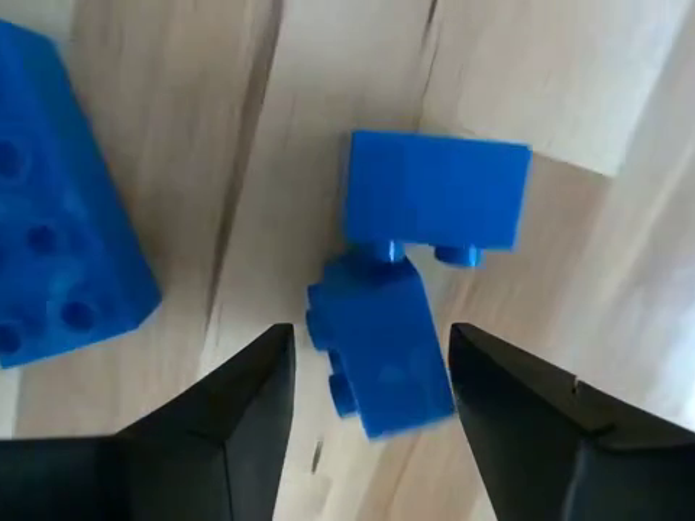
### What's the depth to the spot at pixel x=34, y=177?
The spot at pixel x=34, y=177 sits about 3.7 inches away.

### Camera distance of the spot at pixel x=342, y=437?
Around 5.3 inches.

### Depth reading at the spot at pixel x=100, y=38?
That's 4.1 inches.

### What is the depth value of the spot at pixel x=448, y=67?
About 4.4 inches.

